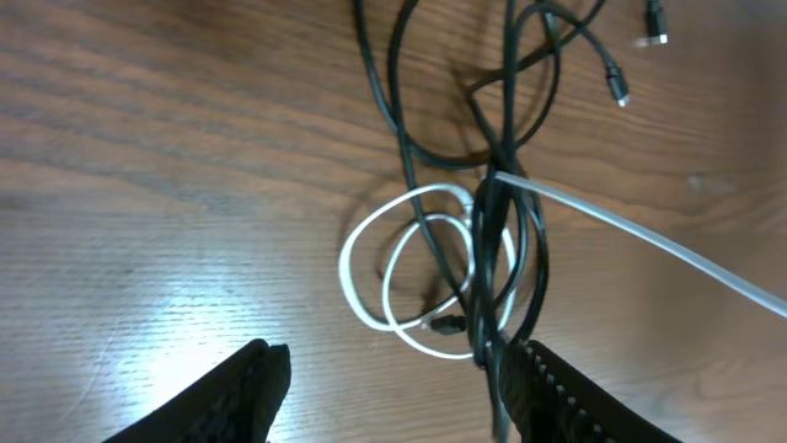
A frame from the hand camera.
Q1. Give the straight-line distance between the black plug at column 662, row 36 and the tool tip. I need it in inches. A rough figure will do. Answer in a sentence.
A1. The distance from the fingertips to the black plug at column 662, row 36 is 13 in.

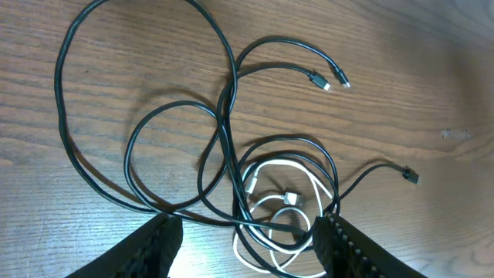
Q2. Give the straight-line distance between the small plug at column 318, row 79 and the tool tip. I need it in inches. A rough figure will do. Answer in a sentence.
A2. The distance from the fingertips to the small plug at column 318, row 79 is 10 in.

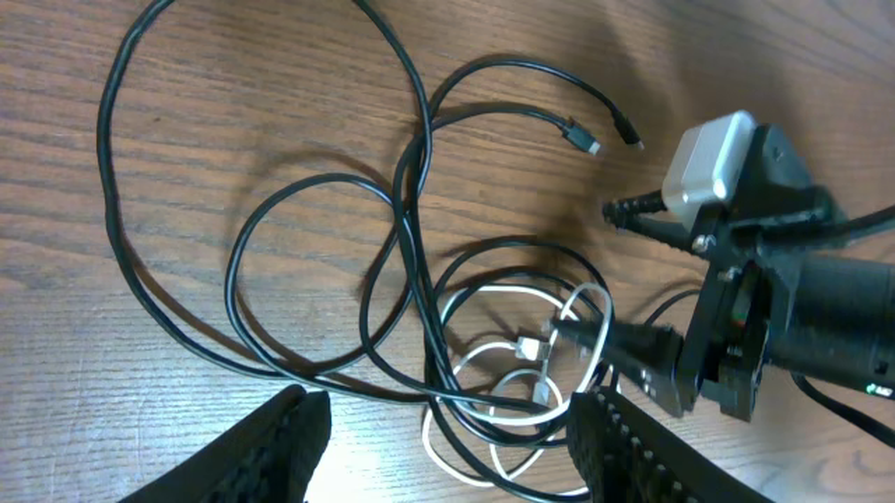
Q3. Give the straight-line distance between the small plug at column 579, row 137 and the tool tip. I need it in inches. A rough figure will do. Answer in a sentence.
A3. The distance from the fingertips to the small plug at column 579, row 137 is 10 in.

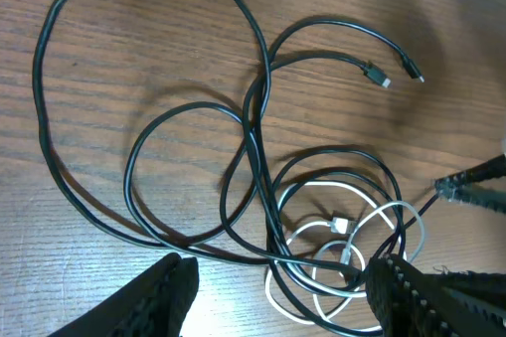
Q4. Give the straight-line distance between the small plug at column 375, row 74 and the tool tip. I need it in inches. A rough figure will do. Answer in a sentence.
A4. The distance from the fingertips to the small plug at column 375, row 74 is 10 in.

